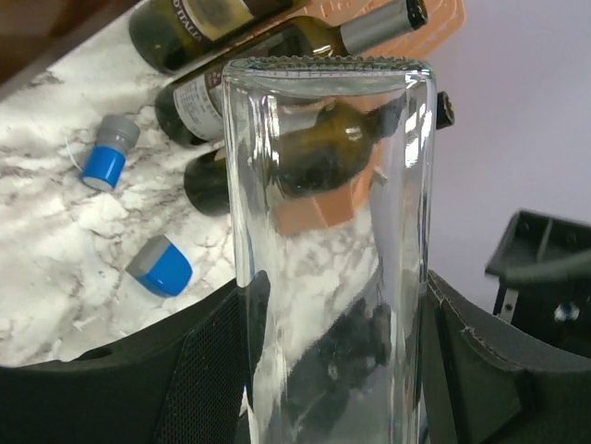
From where this photo was taken, how far away is the wine bottle at (304,36)? Answer: 13.4 inches
Planning a pinch grasp on the small blue plastic cap at (160,267): how wide is it? Answer: 2.1 inches
